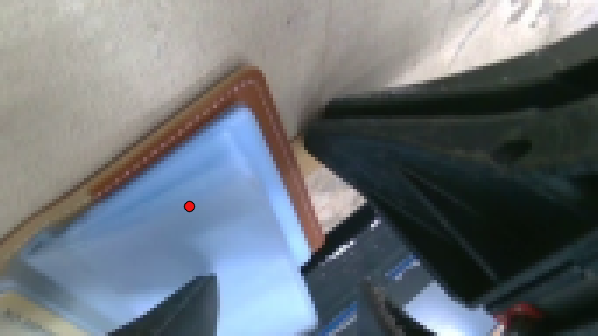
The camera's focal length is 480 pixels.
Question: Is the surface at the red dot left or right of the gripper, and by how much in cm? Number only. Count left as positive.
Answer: 2.9

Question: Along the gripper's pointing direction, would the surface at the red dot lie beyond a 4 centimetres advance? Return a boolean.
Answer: False

